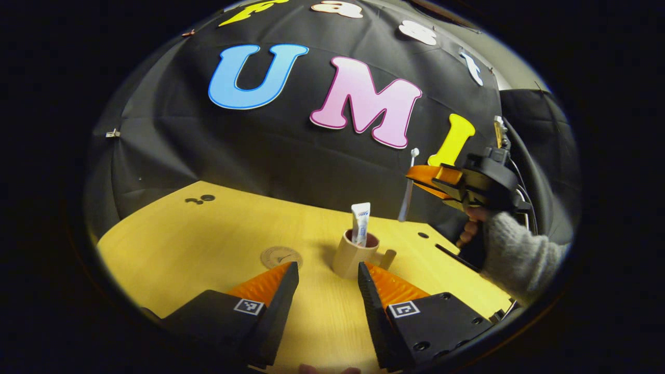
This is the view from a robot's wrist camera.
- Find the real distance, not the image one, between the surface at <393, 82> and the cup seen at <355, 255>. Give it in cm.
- 63.4 centimeters.
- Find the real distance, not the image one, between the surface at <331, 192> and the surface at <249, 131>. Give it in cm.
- 38.4 centimeters.
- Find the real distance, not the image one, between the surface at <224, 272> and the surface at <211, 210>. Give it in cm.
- 25.8 centimeters.
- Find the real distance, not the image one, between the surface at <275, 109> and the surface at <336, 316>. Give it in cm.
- 61.4 centimeters.
